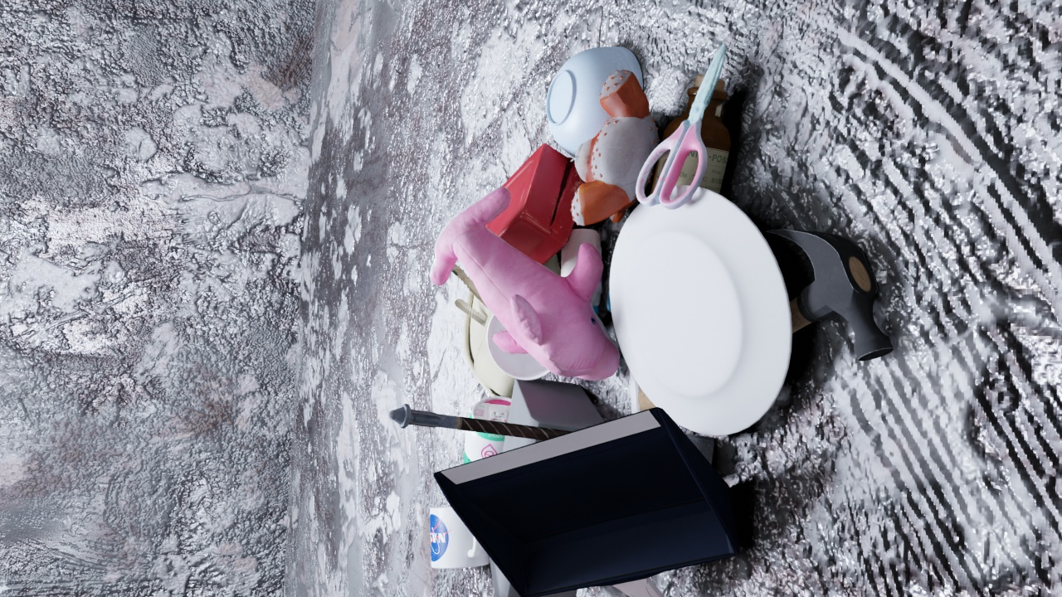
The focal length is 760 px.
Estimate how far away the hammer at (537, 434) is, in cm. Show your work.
Edge pixels: (389, 413), (713, 450)
Real size parallel to the image plane ~ 31.2 cm
Size in the image = sqrt((713 - 389)**2 + (450 - 413)**2) = 326 px
Distance = focal length * real size / size in the image = 760 * 31.2 / 326 = 72.7 cm
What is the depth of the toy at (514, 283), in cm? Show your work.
Edge pixels: (436, 241), (619, 354)
Real size parallel to the image plane ~ 24.6 cm
Size in the image = sqrt((619 - 436)**2 + (354 - 241)**2) = 215 px
Distance = focal length * real size / size in the image = 760 * 24.6 / 215 = 87.0 cm
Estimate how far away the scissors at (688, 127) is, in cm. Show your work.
Edge pixels: (726, 50), (635, 192)
Real size parallel to the image plane ~ 15.9 cm
Size in the image = sqrt((726 - 635)**2 + (192 - 50)**2) = 169 px
Distance = focal length * real size / size in the image = 760 * 15.9 / 169 = 71.5 cm
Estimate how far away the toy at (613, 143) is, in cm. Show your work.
Edge pixels: (636, 75), (577, 225)
Real size parallel to the image plane ~ 17.6 cm
Size in the image = sqrt((636 - 577)**2 + (225 - 75)**2) = 161 px
Distance = focal length * real size / size in the image = 760 * 17.6 / 161 = 83.1 cm
